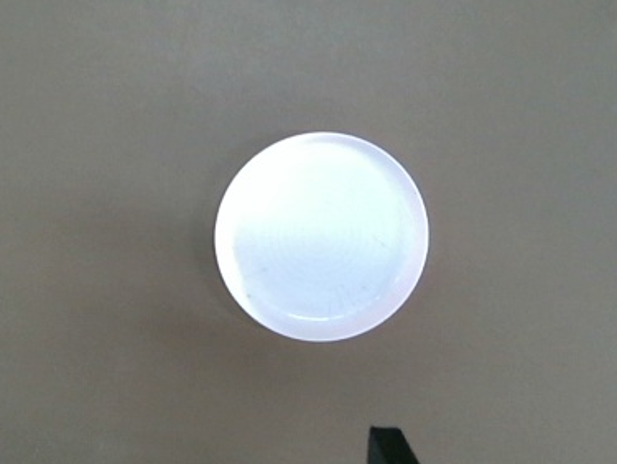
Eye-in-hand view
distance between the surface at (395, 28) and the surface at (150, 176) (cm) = 24.8
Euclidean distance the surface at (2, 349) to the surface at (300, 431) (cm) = 29.0
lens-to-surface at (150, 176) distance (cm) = 55.3
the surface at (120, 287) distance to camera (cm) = 56.8
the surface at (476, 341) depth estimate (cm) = 60.7
